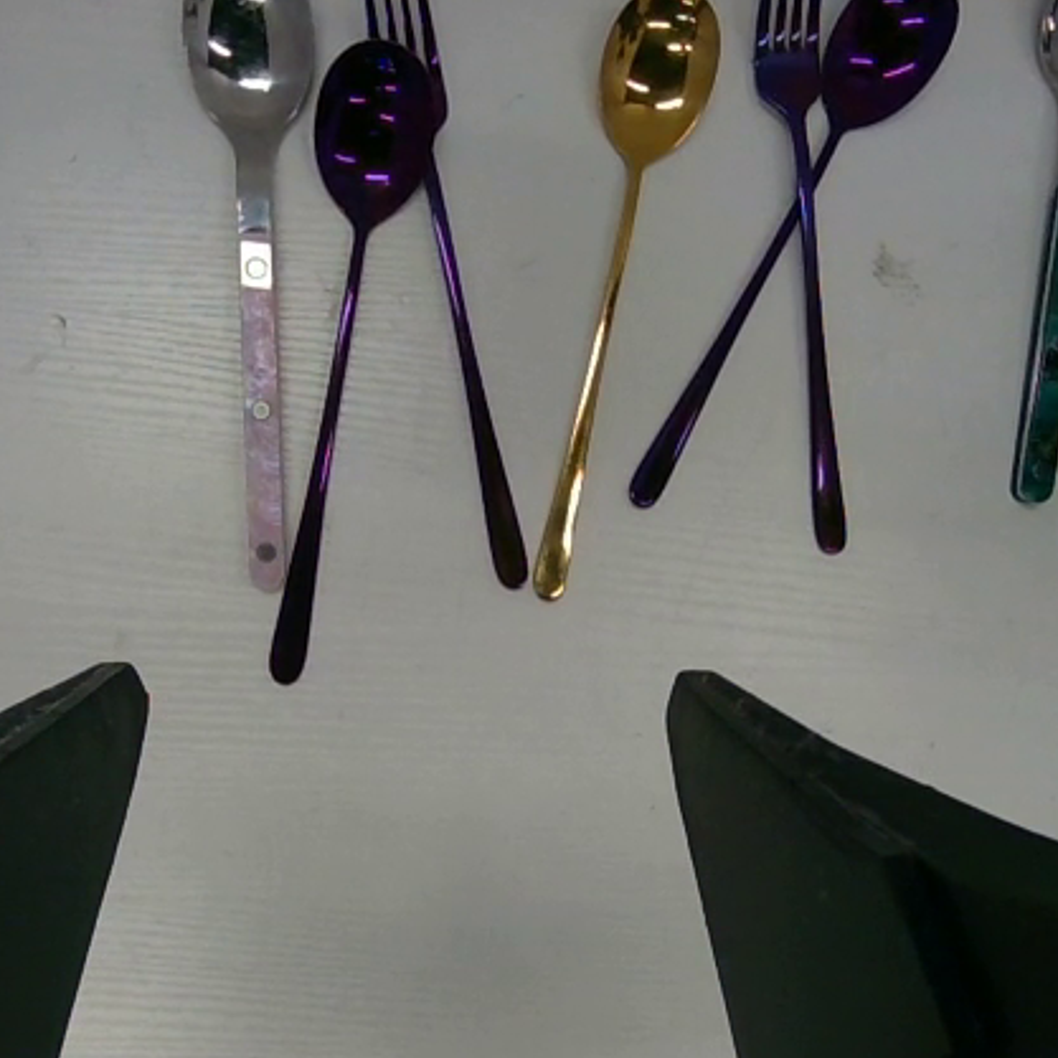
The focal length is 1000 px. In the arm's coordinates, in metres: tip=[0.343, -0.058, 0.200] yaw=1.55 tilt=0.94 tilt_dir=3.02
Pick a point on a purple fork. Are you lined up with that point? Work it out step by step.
Purple fork: pixel (506, 536)
Spot straight below the gripper: (352, 653)
Offset right in the image ~ 0.051 m
Offset up in the image ~ 0.040 m
Image right, in the arm's axes = (cos(yaw), sin(yaw)) = (cos(1.55), sin(1.55)) = (0.021, 1.000)
Image up, in the arm's axes = (-sin(yaw), cos(yaw)) = (-1.000, 0.021)
Move = offset right * image right + offset up * image up = 0.051 * (0.021, 1.000) + 0.040 * (-1.000, 0.021) = (-0.039, 0.052) m
Goal = tip + move = (0.343, -0.058) + (-0.039, 0.052) = (0.304, -0.006) m
Length of the move = sqrt((-0.039)**2 + 0.052**2) = 0.065 m
Lined up (within 0.02 m)? 0.065 >= 0.02, so no
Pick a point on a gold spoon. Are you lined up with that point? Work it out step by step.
Gold spoon: pixel (663, 52)
Spot straight below the gripper: (352, 653)
Offset right in the image ~ 0.097 m
Offset up in the image ~ 0.196 m
Image right, in the arm's axes = (cos(yaw), sin(yaw)) = (cos(1.55), sin(1.55)) = (0.021, 1.000)
Image up, in the arm's axes = (-sin(yaw), cos(yaw)) = (-1.000, 0.021)
Move = offset right * image right + offset up * image up = 0.097 * (0.021, 1.000) + 0.196 * (-1.000, 0.021) = (-0.194, 0.101) m
Goal = tip + move = (0.343, -0.058) + (-0.194, 0.101) = (0.149, 0.043) m
Length of the move = sqrt((-0.194)**2 + 0.101**2) = 0.219 m
Lined up (within 0.02 m)? 0.219 >= 0.02, so no
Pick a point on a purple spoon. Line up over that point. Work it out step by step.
Purple spoon: pixel (899, 21)
Spot straight below the gripper: (352, 653)
Offset right in the image ~ 0.178 m
Offset up in the image ~ 0.211 m
Image right, in the arm's axes = (cos(yaw), sin(yaw)) = (cos(1.55), sin(1.55)) = (0.021, 1.000)
Image up, in the arm's axes = (-sin(yaw), cos(yaw)) = (-1.000, 0.021)
Move = offset right * image right + offset up * image up = 0.178 * (0.021, 1.000) + 0.211 * (-1.000, 0.021) = (-0.207, 0.182) m
Goal = tip + move = (0.343, -0.058) + (-0.207, 0.182) = (0.136, 0.124) m
Length of the move = sqrt((-0.207)**2 + 0.182**2) = 0.276 m
Lined up already (within 0.02 m)? 0.276 >= 0.02, so no
